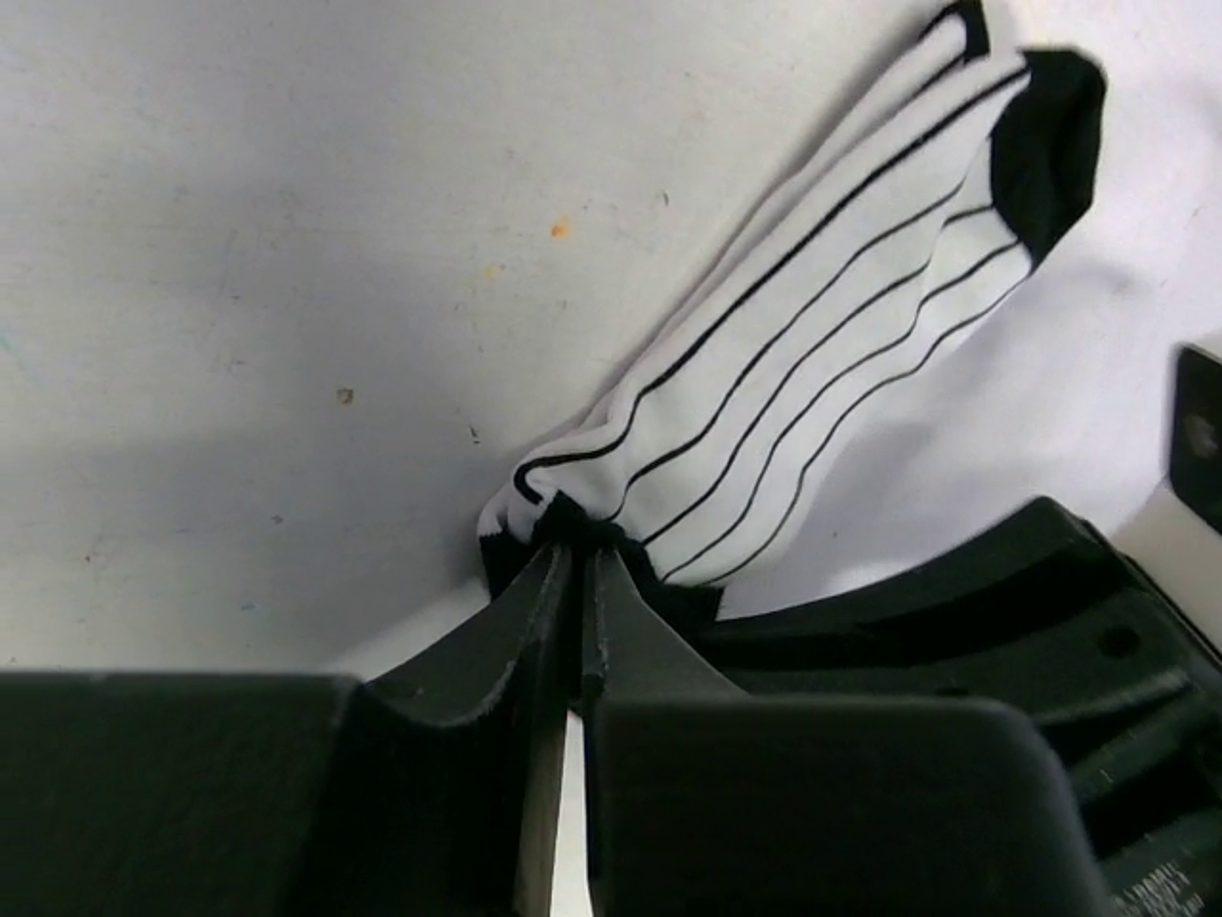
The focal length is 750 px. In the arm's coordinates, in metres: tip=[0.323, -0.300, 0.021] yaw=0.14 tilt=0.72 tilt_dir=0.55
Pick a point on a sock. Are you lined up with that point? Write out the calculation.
Sock: pixel (957, 172)
Going straight down, the gripper lands at: (542, 519)
Gap right in the picture ~ 0.107 m
Gap up in the picture ~ 0.057 m
Picture right, in the arm's axes = (cos(yaw), sin(yaw)) = (cos(0.14), sin(0.14)) = (0.990, 0.140)
Picture up, in the arm's axes = (-sin(yaw), cos(yaw)) = (-0.140, 0.990)
Move = gap right * picture right + gap up * picture up = 0.107 * (0.990, 0.140) + 0.057 * (-0.140, 0.990) = (0.098, 0.071) m
New position = tip + move = (0.323, -0.300) + (0.098, 0.071) = (0.421, -0.229) m
Length of the move = sqrt(0.098**2 + 0.071**2) = 0.121 m
Lined up (within 0.02 m)? 0.121 >= 0.02, so no
